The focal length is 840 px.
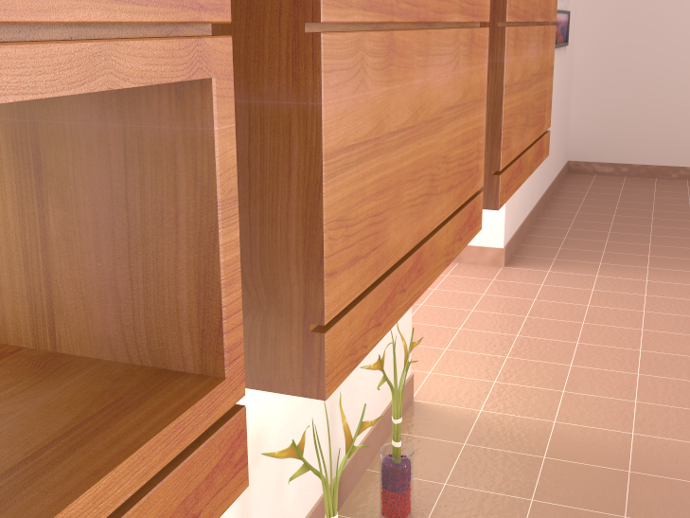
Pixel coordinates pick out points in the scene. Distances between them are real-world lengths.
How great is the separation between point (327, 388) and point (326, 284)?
13cm

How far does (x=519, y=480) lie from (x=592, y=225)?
3.16 metres

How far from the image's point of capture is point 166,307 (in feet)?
2.49

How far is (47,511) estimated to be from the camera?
55 cm

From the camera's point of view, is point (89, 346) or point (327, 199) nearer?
point (89, 346)

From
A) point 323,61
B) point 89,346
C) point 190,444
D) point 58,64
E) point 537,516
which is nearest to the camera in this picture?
point 58,64

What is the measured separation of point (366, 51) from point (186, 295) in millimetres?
429

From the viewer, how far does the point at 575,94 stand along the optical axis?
687cm

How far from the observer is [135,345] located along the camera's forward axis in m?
0.78

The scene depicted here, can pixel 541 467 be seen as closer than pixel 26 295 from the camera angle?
No

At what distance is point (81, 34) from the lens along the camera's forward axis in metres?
0.56

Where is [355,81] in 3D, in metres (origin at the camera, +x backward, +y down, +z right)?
(-0.99, -0.21, 0.01)

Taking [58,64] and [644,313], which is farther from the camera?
[644,313]

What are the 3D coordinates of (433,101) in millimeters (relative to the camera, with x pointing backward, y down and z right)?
(-1339, -252, 143)

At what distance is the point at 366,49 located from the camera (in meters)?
1.02

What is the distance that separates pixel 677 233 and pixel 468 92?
388 cm

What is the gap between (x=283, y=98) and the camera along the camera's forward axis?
92 cm

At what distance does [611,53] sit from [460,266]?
10.7ft

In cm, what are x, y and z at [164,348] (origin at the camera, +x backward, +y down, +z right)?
(-77, 8, -16)

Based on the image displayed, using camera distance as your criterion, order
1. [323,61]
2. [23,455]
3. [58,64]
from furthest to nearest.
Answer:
[323,61] → [23,455] → [58,64]

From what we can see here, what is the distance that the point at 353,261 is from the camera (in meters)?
1.05

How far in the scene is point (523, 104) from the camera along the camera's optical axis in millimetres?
2202

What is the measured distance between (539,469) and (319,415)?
2.47ft
